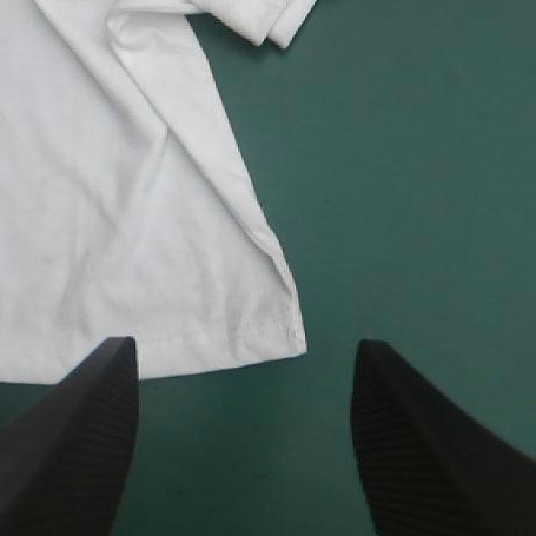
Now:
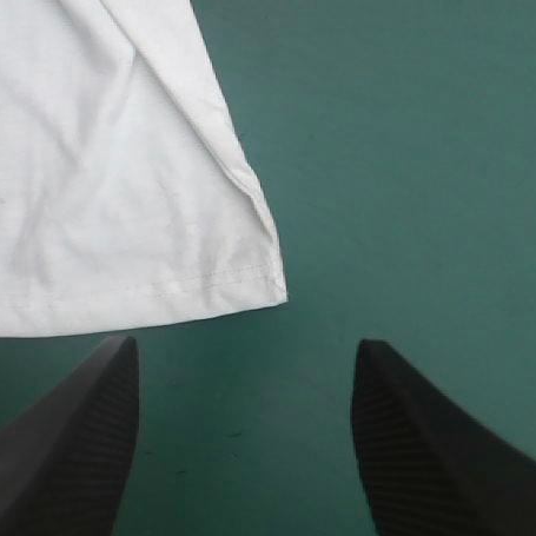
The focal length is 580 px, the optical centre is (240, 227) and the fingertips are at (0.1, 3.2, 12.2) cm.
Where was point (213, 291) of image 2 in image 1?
[238, 342]
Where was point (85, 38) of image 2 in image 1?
[123, 118]
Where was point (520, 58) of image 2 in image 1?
[523, 131]
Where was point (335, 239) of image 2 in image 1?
[350, 295]
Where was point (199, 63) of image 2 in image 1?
[224, 138]
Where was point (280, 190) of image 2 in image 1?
[299, 251]
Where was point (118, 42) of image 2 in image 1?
[152, 122]
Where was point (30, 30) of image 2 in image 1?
[74, 111]
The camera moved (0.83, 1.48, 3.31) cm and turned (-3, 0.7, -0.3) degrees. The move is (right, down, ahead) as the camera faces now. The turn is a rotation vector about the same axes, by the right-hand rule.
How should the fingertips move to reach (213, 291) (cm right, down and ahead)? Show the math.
Match in image 1: (238, 342)
Lens distortion: small
With the camera's turn undone = (238, 342) rotated by (3, -0.7, 0.3) degrees = (230, 311)
Disparity in y = 311 − 291 = 20 px
Pixels from centre = 311 − 227 = 84 px
Depth = (focal length × move down − pixels from centre × move ahead) / disparity = (580 × 1.48 − 84 × 3.31) / 20 = (858.4 − 278.04) / 20 = 580.36 / 20 = 29.0 cm
Right of the camera = (x − centre x) × depth / focal length = (213 − 240) × 29.0 / 580 = -1.4 cm
Down from the camera = (y − centre y) × depth / focal length = (291 − 227) × 29.0 / 580 = 3.2 cm
Offset = (right, down, depth) − fingertips = (-1.4, 3.2, 29.0) − (0.1, 3.2, 12.2) = (-1.5, 0.0, 16.8) cm
Between the fingers? no
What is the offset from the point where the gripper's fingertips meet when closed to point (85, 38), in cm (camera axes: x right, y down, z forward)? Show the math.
Match in image 1: (123, 118)
Lens distortion: small
With the camera's turn undone = (123, 118) rotated by (3, -0.7, 0.3) degrees = (115, 85)
Disparity in y = 85 − 38 = 47 px
Pixels from centre = 85 − 227 = -142 px
Depth = (focal length × move down − pixels from centre × move ahead) / disparity = (580 × 1.48 − (-142) × 3.31) / 47 = (858.4 − (-470.02)) / 47 = 1328.42 / 47 = 28.3 cm
Right of the camera = (x − centre x) × depth / focal length = (85 − 240) × 28.3 / 580 = -7.6 cm
Down from the camera = (y − centre y) × depth / focal length = (38 − 227) × 28.3 / 580 = -9.2 cm
Offset = (right, down, depth) − fingertips = (-7.6, -9.2, 28.3) − (0.1, 3.2, 12.2) = (-7.7, -12.4, 16.1) cm
Between the fingers? no
